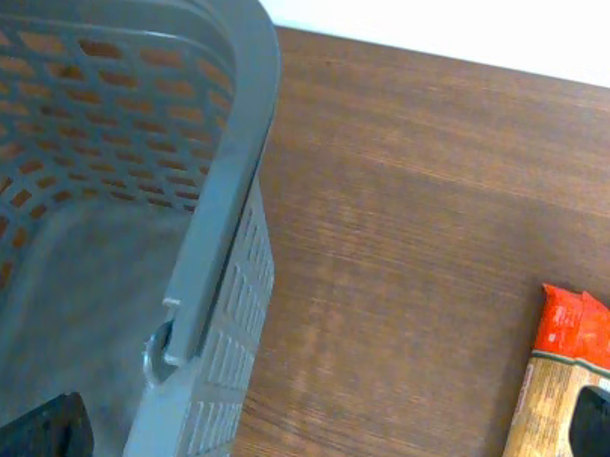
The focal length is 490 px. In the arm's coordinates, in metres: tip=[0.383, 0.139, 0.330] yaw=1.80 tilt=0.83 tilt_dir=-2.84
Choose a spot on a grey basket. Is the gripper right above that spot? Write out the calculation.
Grey basket: at (64, 92)
Going straight down, the gripper lands at: (362, 432)
Gap right in the image ~ -0.189 m
Gap up in the image ~ 0.202 m
Image right, in the arm's axes = (cos(yaw), sin(yaw)) = (cos(1.80), sin(1.80)) = (-0.227, 0.974)
Image up, in the arm's axes = (-sin(yaw), cos(yaw)) = (-0.974, -0.227)
Move = gap right * image right + gap up * image up = -0.189 * (-0.227, 0.974) + 0.202 * (-0.974, -0.227) = (-0.154, -0.230) m
Target = tip + move = (0.383, 0.139) + (-0.154, -0.230) = (0.229, -0.091) m
Length of the move = sqrt((-0.154)**2 + (-0.230)**2) = 0.277 m
Lined up (within 0.02 m)? 0.277 >= 0.02, so no
